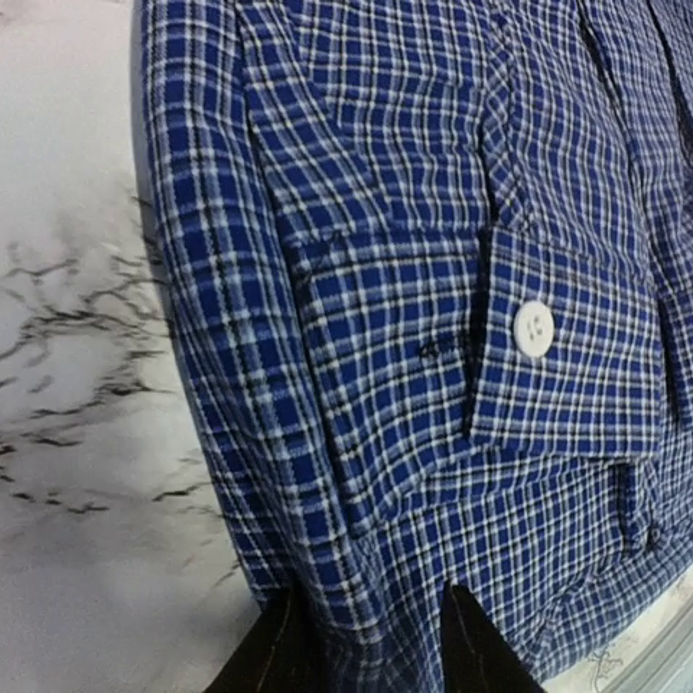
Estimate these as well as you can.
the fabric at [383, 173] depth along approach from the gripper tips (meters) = 0.039
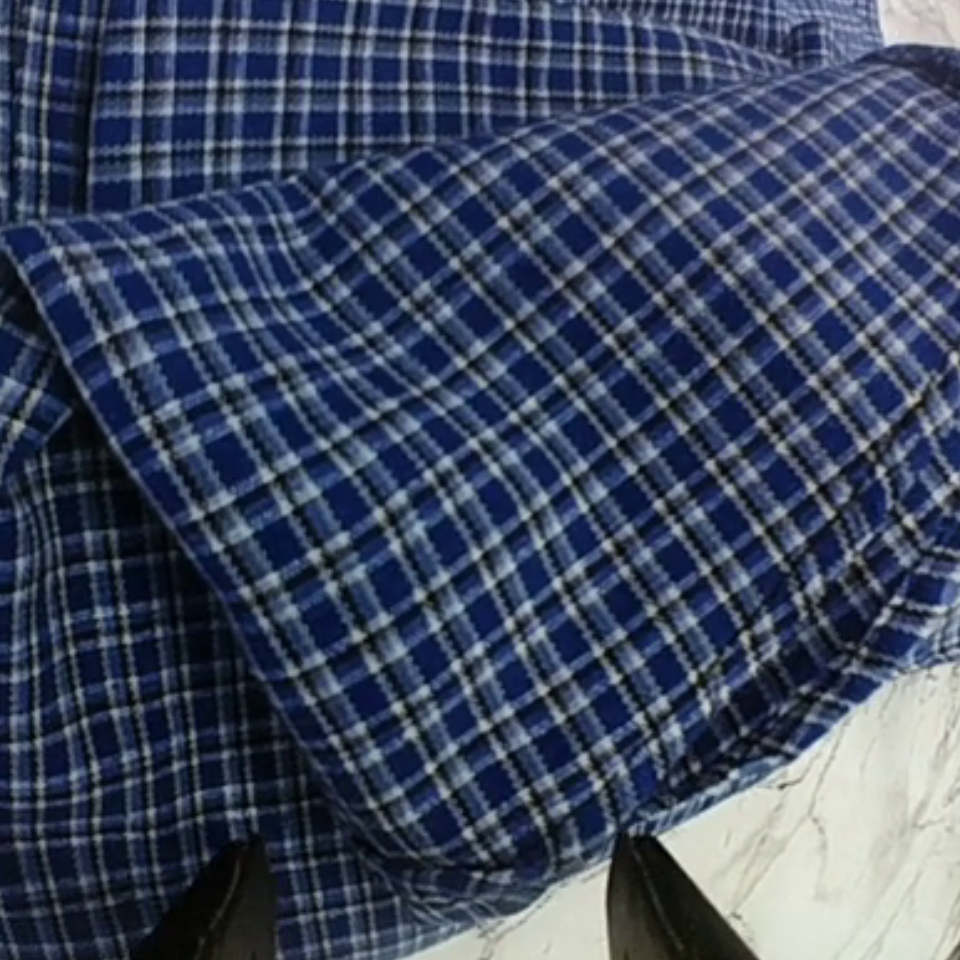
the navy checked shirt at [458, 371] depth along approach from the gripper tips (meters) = 0.024
